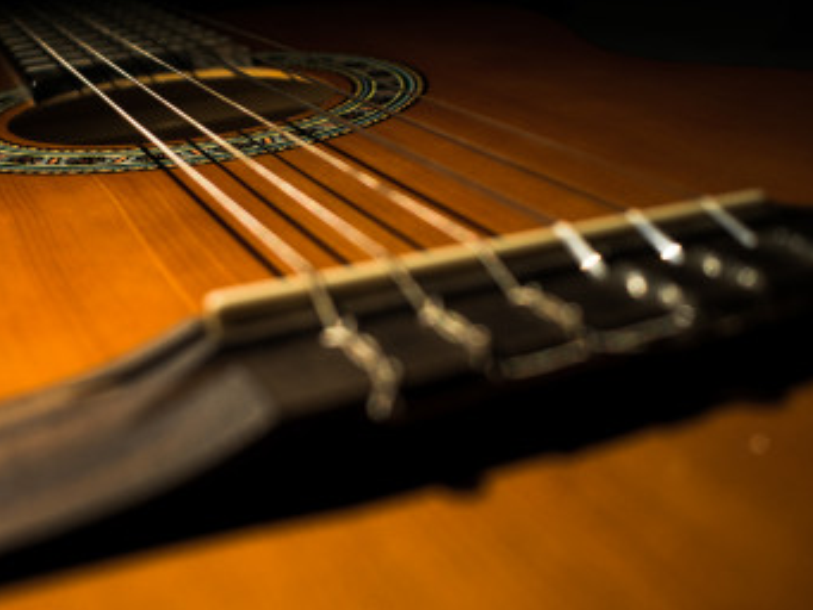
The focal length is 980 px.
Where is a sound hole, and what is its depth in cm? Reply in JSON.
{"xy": [168, 120], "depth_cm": 23.3}
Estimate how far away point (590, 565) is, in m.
0.101
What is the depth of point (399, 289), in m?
0.118
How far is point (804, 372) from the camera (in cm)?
12.0
